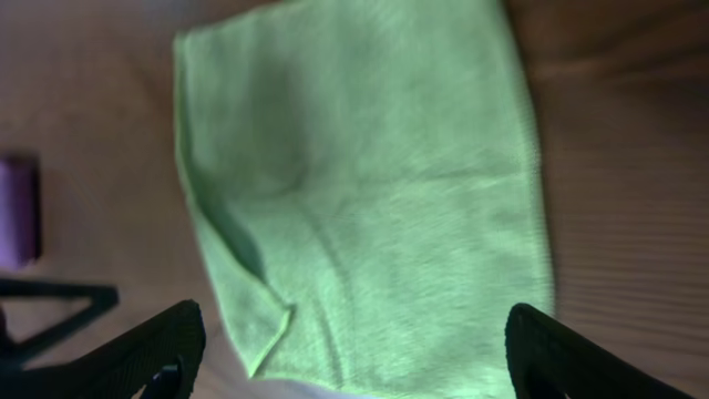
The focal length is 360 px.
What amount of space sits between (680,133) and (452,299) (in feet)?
0.509

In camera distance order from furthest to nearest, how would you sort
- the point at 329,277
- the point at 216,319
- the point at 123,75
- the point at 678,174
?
the point at 123,75 > the point at 216,319 > the point at 329,277 > the point at 678,174

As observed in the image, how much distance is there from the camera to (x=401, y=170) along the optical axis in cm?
24.9

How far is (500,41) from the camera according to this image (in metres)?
0.221

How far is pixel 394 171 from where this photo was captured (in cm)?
25.1

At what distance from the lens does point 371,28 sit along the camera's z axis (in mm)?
255

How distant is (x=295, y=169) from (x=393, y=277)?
113mm

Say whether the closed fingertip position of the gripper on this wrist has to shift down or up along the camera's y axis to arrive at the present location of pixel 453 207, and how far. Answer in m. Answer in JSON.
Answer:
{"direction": "up", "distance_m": 0.028}

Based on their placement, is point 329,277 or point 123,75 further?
point 123,75

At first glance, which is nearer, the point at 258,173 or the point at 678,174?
the point at 678,174

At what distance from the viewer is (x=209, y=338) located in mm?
327

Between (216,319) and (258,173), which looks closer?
(258,173)

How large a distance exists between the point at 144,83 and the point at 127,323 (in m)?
0.247

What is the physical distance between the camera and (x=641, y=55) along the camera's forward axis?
0.633 ft

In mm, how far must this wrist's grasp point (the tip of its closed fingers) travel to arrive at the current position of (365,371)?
195

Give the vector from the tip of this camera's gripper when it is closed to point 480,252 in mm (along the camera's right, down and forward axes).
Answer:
(83, 0, 135)

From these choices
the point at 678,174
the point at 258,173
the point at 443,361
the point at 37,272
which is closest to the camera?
the point at 678,174

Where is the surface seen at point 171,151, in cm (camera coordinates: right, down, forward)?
(-17.1, -4.4, 33.9)

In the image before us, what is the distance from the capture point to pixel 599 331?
0.204 metres

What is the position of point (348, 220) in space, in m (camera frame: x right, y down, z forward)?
(-0.002, 0.016, 0.267)

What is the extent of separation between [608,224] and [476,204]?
0.072 meters

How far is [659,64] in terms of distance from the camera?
19.0cm

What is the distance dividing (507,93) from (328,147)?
0.128 meters

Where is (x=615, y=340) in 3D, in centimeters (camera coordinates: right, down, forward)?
(15.0, 8.1, 20.1)

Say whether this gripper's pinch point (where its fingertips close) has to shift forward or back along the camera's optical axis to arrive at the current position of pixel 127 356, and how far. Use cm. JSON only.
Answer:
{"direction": "back", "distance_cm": 2.9}

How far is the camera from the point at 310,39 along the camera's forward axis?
275 millimetres

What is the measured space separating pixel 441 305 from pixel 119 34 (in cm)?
40.2
